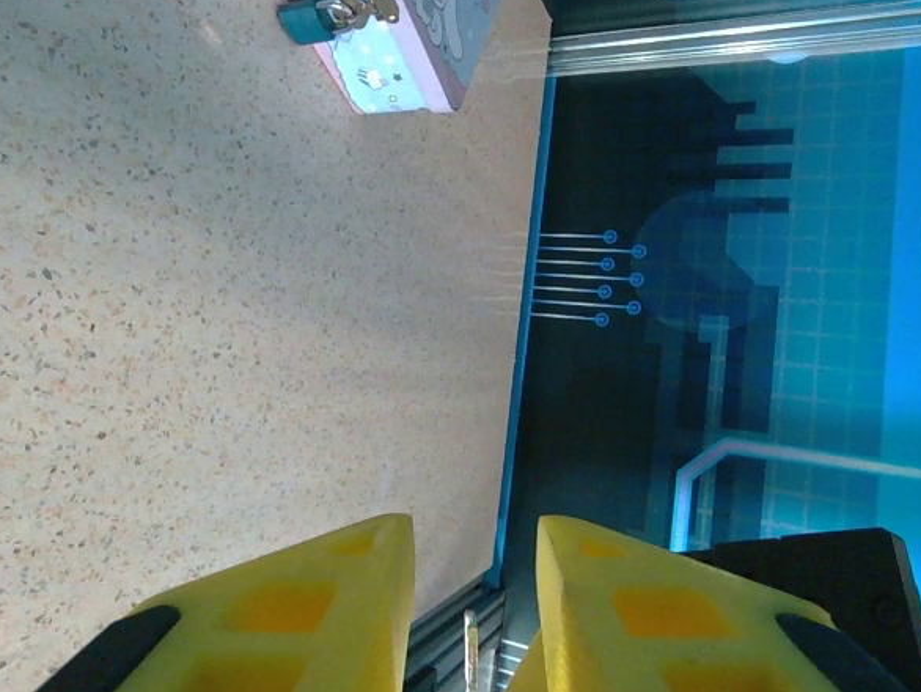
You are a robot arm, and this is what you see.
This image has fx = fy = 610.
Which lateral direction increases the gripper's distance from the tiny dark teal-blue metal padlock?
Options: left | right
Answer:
right
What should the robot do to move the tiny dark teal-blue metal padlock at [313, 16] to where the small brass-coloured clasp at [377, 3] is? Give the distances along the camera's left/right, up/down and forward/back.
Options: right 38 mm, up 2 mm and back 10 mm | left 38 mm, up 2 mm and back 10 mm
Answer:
right 38 mm, up 2 mm and back 10 mm
